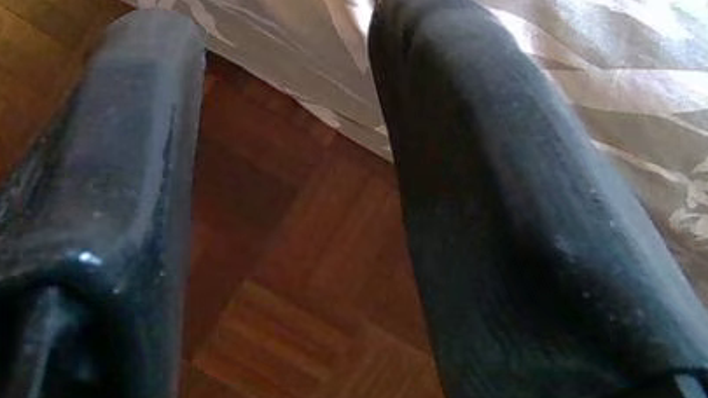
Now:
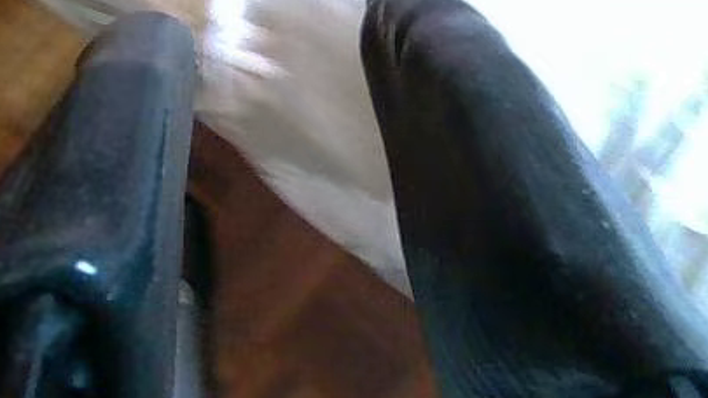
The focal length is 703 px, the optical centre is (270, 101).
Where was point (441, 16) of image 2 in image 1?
on the gripper
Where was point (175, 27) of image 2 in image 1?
moved
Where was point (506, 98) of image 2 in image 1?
on the gripper
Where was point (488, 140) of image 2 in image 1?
on the gripper
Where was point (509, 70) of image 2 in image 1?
on the gripper
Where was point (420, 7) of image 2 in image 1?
on the gripper
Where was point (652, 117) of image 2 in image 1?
out of view
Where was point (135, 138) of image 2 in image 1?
on the gripper
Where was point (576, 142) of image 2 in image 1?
on the gripper
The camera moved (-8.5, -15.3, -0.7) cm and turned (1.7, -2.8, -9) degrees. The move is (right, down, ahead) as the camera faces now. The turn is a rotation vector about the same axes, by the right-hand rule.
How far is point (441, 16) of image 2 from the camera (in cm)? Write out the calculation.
Same point in image 1: it moves with the camera, so can't triangulate
Estimated depth: about 8.1 cm
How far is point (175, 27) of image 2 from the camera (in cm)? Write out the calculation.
Same point in image 1: it moved, so can't triangulate
Estimated depth: about 9.0 cm
